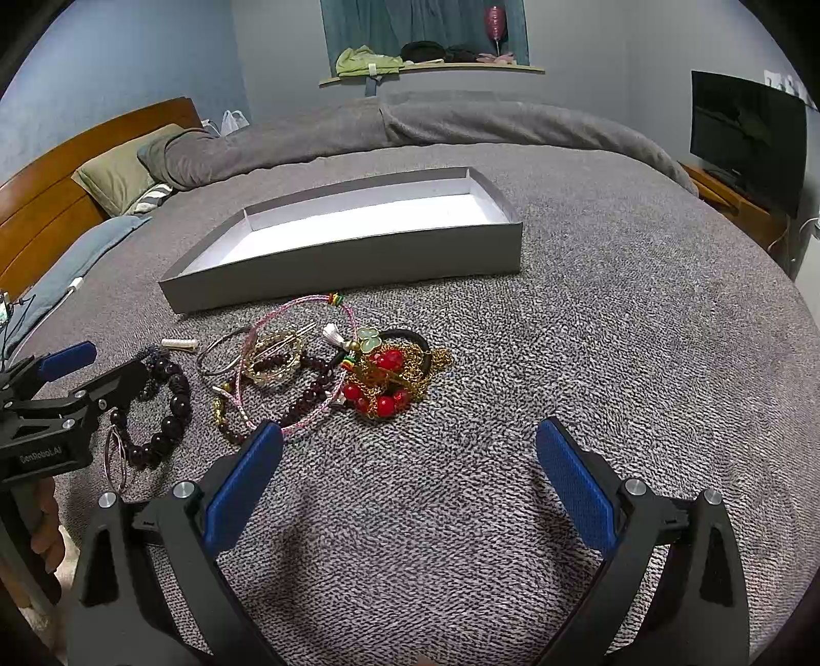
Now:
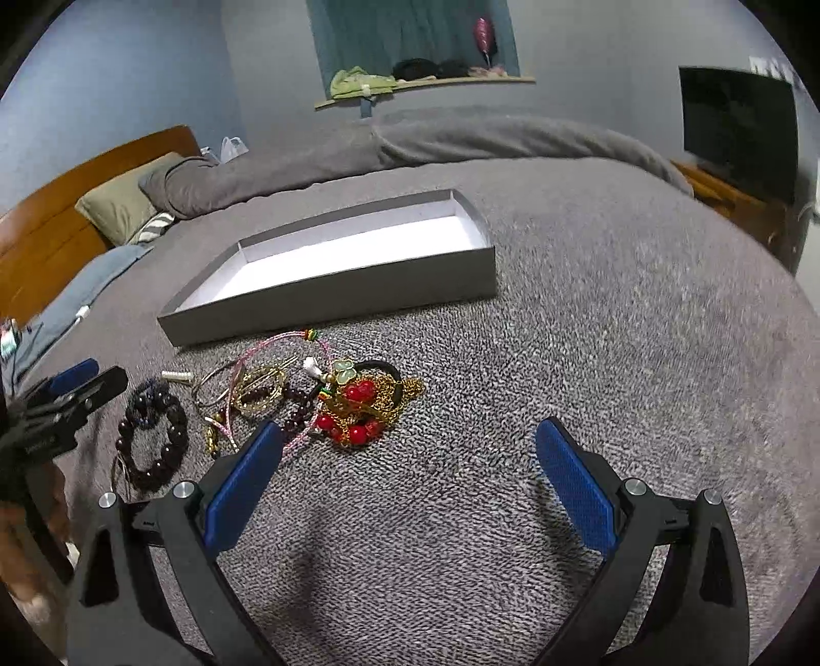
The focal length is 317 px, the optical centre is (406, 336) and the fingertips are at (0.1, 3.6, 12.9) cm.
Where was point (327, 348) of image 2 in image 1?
[351, 314]
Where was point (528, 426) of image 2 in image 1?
[559, 401]
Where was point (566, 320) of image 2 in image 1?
[590, 301]
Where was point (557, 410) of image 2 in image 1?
[586, 386]
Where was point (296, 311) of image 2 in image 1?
[313, 276]
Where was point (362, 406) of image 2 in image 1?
[391, 374]
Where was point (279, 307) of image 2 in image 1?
[293, 272]
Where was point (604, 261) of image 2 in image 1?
[621, 248]
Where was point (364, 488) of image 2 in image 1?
[392, 463]
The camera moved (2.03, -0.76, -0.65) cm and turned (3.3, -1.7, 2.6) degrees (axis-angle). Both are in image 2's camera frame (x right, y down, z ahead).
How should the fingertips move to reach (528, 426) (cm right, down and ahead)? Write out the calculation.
Match in image 1: (559, 401)
Lens distortion: too large to triangulate
Depth ≈ 13.9 cm
Right of the camera ≈ 5.8 cm
Down from the camera ≈ 4.3 cm
Offset = (right, down, depth) - fingertips = (5.8, 4.3, 13.9) - (0.1, 3.6, 12.9) = (5.7, 0.7, 1.0) cm
Between the fingers? no
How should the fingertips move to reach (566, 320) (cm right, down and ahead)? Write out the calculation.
Match in image 1: (590, 301)
Lens distortion: too large to triangulate
Depth ≈ 17.6 cm
Right of the camera ≈ 9.8 cm
Down from the camera ≈ -0.9 cm
Offset = (right, down, depth) - fingertips = (9.8, -0.9, 17.6) - (0.1, 3.6, 12.9) = (9.7, -4.5, 4.7) cm
Between the fingers? no
